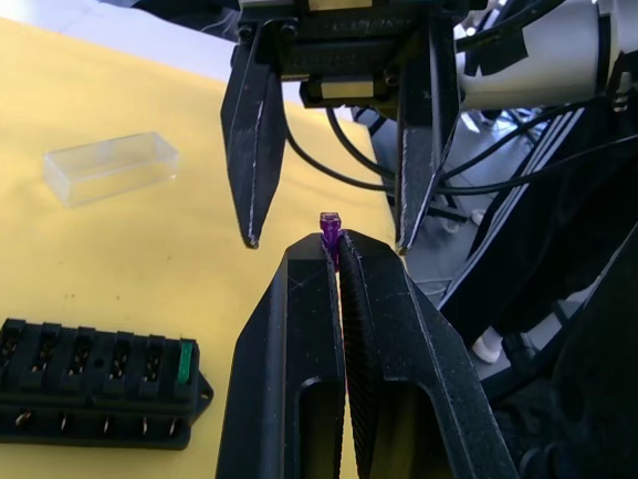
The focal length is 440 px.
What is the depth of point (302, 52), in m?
0.160
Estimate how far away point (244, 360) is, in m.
0.063
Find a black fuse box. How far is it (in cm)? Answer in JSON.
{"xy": [53, 384], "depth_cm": 18.3}
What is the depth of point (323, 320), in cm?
6.5
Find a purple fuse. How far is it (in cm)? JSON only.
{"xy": [328, 218], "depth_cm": 9.8}
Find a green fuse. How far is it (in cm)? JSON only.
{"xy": [186, 346], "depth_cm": 20.7}
